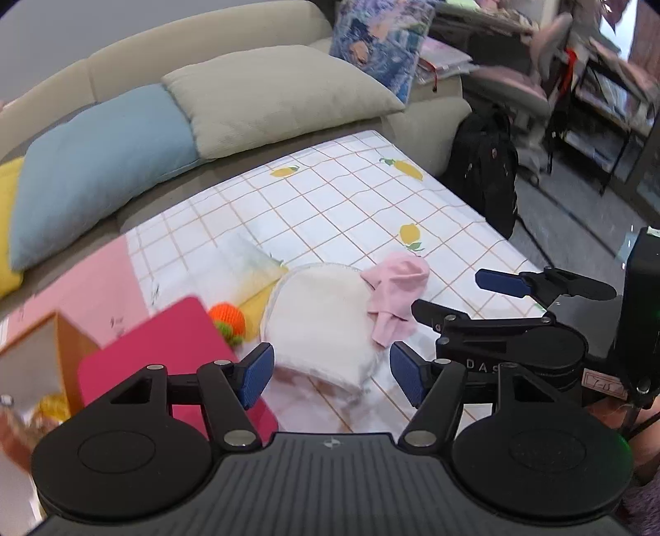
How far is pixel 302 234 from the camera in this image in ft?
1.329

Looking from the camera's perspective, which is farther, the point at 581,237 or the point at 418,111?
the point at 581,237

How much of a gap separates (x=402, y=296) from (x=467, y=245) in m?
0.155

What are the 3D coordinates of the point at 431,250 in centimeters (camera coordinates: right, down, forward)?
(13.0, -3.3, 38.8)

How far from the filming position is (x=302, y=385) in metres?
0.284

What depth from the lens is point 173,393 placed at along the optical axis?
0.283ft

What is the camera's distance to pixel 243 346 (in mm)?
305

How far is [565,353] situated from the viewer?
4.83 inches

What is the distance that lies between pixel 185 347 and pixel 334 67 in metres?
0.659

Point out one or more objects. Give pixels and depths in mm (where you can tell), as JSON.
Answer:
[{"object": "magenta box", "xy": [165, 355], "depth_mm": 175}, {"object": "folded pale cloth", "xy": [248, 264], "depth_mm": 370}, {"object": "orange knitted toy", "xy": [228, 320], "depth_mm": 286}, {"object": "white fluffy cloth", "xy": [318, 325], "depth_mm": 324}, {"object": "lemon-print checked tablecloth", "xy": [350, 198], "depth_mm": 450}, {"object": "orange box", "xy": [61, 350]}]

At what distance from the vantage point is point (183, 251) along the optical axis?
0.384m

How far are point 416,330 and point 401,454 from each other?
0.912 feet

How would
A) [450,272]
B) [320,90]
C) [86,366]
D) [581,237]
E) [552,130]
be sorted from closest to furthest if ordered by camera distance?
[86,366]
[450,272]
[320,90]
[581,237]
[552,130]

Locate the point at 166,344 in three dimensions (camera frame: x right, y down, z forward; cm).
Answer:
(-11.0, 4.5, 18.0)

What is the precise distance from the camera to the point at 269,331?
0.318m

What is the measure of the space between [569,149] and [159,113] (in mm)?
2056

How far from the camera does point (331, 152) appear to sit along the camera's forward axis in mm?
528

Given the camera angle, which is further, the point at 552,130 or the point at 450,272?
the point at 552,130
